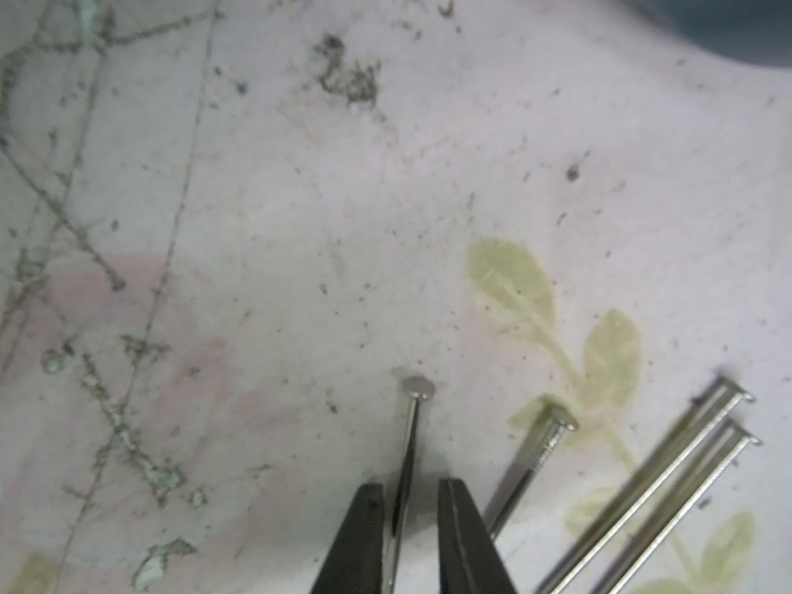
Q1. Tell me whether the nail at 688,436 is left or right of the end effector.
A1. Right for the nail at 688,436.

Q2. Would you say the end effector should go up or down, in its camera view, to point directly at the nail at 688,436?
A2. Shift up, then it points at the nail at 688,436.

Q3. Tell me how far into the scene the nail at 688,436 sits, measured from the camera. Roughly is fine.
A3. Roughly 10 cm from the viewpoint.

